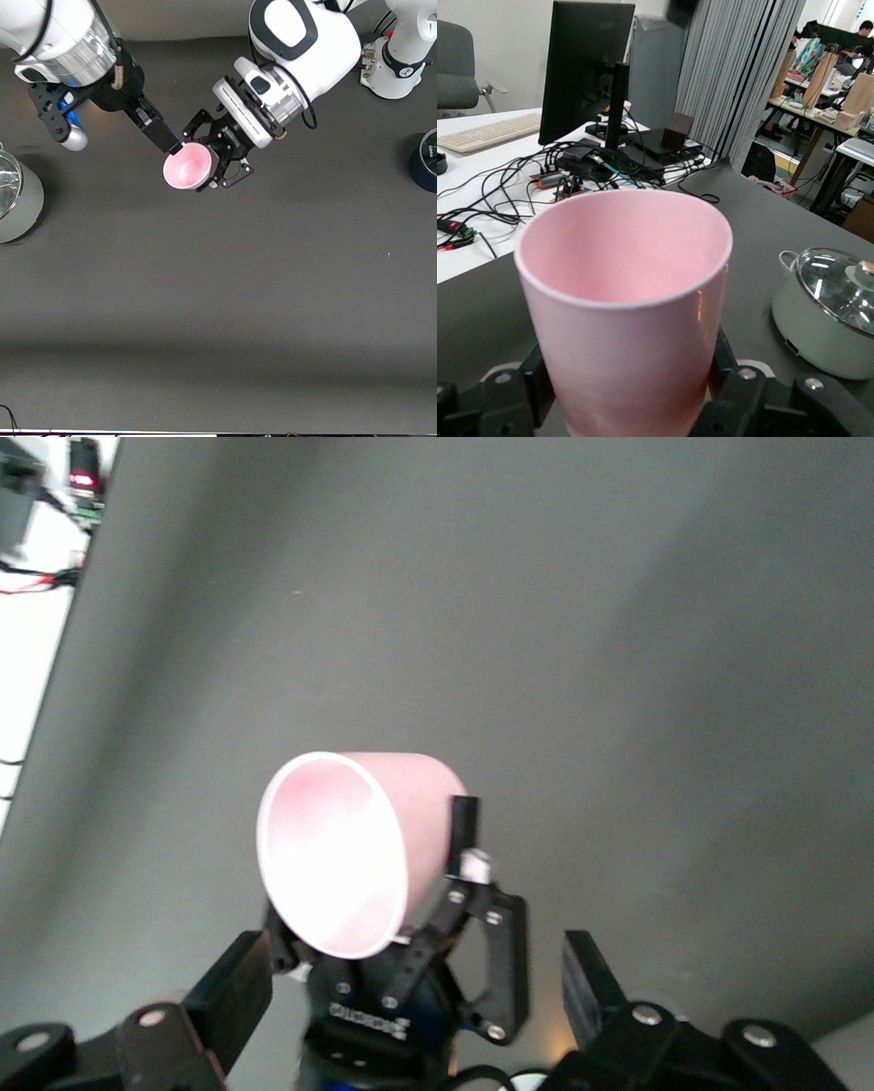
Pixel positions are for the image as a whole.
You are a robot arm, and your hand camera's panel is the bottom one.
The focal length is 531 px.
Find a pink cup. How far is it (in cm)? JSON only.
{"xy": [358, 850], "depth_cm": 26.4}
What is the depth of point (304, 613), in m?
0.634
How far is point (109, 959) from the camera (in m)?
0.928
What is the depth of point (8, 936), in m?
0.945
